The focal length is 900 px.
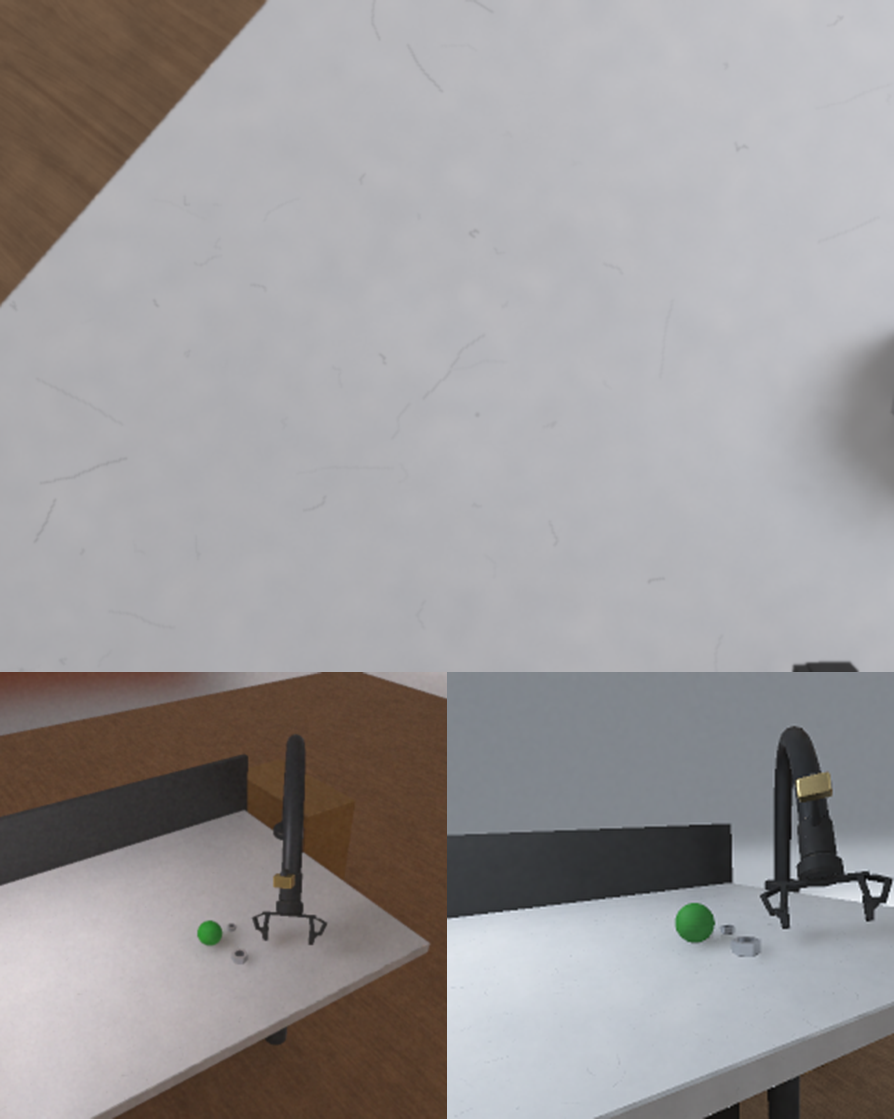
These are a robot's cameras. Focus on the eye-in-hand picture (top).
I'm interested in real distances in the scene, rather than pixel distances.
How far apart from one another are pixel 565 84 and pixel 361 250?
60 mm

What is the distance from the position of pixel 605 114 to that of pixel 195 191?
9.7cm

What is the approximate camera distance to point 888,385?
17.9 cm

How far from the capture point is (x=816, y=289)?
0.611 feet

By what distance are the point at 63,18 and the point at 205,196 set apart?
137.4 cm

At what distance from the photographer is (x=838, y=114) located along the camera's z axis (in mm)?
195

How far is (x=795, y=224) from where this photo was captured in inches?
7.50

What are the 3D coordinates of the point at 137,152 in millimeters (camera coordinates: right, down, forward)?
(-75, -44, 218)

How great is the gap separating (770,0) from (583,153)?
0.056 meters

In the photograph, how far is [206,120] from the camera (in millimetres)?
218

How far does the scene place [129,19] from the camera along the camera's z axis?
1375 millimetres

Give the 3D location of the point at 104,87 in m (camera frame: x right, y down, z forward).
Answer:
(-0.512, -0.370, 1.351)

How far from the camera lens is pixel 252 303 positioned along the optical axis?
0.204 m

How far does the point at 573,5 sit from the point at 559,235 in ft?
0.188

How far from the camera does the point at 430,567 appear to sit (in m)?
0.183

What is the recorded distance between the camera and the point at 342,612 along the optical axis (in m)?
0.183

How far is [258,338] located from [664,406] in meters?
0.089

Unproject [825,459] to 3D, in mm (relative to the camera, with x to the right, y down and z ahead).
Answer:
(75, 24, 177)
